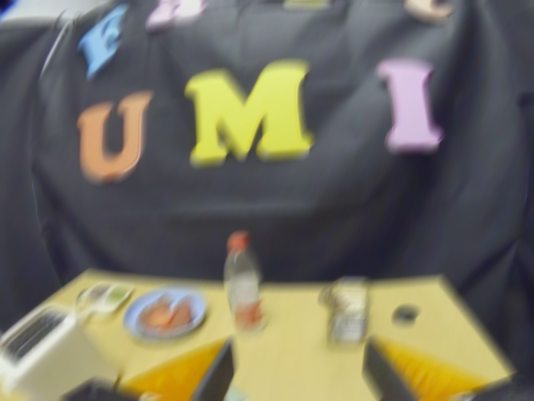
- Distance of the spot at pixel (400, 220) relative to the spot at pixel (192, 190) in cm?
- about 64.2cm
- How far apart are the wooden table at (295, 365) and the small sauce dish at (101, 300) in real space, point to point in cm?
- about 56.8cm
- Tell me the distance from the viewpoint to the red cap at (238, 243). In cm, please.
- about 46.7cm
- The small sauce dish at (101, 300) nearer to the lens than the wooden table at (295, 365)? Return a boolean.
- false
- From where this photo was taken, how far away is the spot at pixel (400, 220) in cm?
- about 73.2cm
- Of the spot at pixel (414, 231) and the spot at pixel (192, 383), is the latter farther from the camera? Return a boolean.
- false
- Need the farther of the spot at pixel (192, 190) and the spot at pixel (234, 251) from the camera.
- the spot at pixel (192, 190)
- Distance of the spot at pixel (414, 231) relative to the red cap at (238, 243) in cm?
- about 56.1cm
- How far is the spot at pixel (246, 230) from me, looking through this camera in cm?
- about 80.4cm
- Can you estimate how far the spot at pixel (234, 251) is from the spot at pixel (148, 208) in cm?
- about 50.0cm
